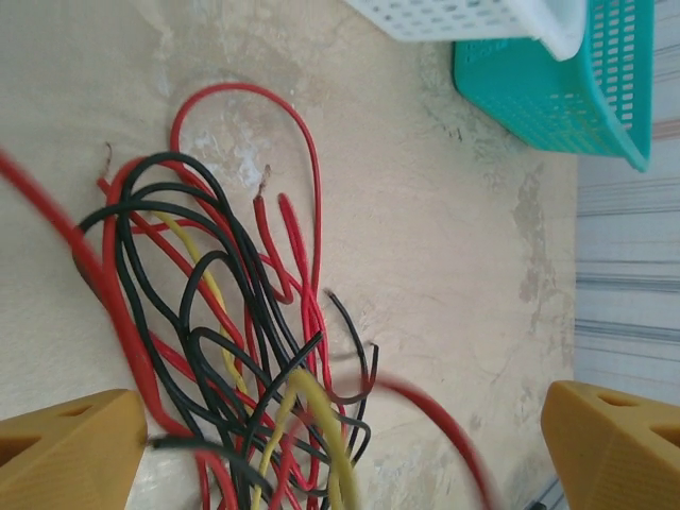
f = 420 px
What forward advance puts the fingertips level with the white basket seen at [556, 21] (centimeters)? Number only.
16.1
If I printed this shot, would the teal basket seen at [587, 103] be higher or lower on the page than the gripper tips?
higher
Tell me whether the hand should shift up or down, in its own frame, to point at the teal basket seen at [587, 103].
up
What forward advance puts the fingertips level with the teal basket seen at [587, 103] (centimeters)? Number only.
21.4
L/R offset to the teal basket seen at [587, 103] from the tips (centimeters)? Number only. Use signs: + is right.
16.1
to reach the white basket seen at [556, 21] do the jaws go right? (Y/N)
Y
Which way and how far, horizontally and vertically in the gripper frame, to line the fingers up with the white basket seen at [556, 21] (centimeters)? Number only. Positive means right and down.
10.6, -8.5
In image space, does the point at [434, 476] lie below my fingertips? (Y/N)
Y
